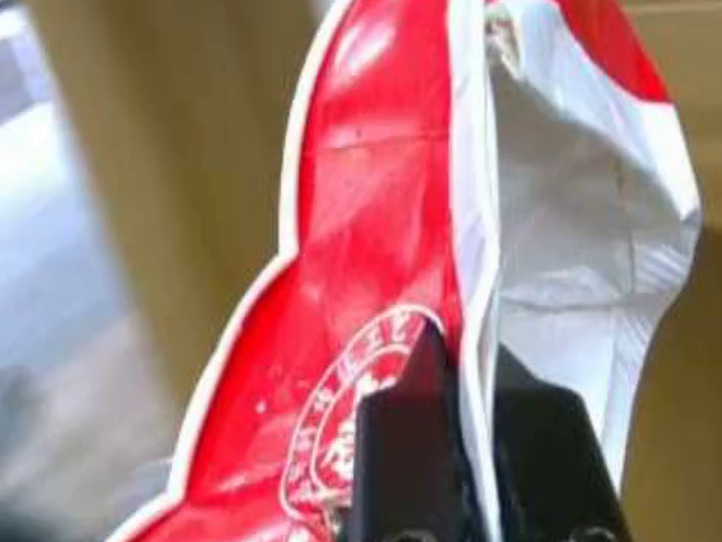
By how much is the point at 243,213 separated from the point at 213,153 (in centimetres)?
8.3

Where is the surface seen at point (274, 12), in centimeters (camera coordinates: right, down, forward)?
(-12.4, -27.8, 110.5)

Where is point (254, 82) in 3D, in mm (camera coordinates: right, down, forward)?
(-152, -202, 1095)

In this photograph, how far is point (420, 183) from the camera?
0.512 ft

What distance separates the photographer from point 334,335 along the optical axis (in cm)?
15.7

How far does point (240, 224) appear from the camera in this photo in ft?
3.607

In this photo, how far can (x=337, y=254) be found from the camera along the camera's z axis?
165 millimetres

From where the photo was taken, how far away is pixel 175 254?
1.033 m

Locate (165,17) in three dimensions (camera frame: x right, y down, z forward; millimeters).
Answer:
(-251, -243, 989)

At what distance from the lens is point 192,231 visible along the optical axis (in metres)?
1.046

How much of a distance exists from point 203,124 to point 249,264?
170 mm

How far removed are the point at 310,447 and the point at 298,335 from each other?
0.075 ft

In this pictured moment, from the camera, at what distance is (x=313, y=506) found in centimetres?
13.7

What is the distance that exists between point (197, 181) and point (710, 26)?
2.813 feet

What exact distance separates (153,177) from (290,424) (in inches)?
35.13

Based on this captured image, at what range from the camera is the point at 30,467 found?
51.82 inches

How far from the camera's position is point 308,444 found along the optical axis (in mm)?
148
